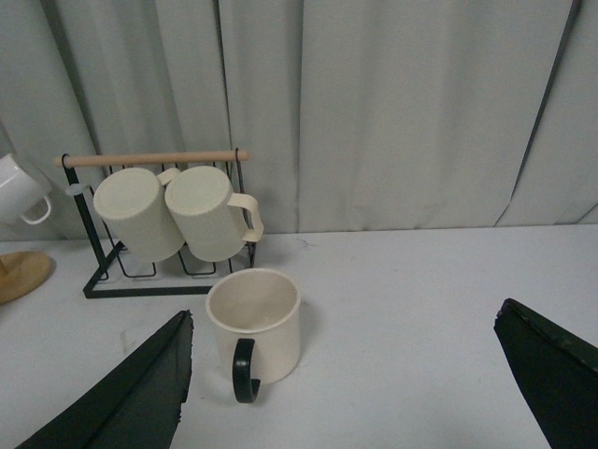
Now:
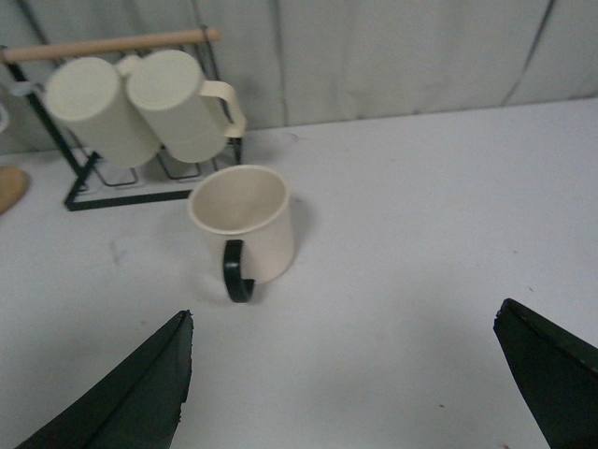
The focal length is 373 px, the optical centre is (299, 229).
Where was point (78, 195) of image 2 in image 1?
[97, 283]
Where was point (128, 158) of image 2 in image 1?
[152, 253]
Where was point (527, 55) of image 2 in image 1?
[513, 186]
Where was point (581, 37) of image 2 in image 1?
[558, 175]
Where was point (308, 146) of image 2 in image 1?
[317, 252]
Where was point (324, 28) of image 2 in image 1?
[337, 154]
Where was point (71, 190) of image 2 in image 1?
[91, 278]
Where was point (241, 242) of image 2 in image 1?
[253, 341]
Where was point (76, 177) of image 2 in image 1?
[98, 265]
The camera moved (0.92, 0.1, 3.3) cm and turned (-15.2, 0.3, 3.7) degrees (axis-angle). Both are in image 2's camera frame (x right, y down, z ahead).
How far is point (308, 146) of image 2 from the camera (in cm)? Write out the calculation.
Same point in image 1: (317, 252)
Lens distortion: small
With the camera's turn undone = (317, 252) rotated by (15.2, -0.3, -3.7) degrees = (314, 151)
Disparity in x = 314 - 308 = 6 px, too small to triangulate
Depth ≈ 54.7 cm
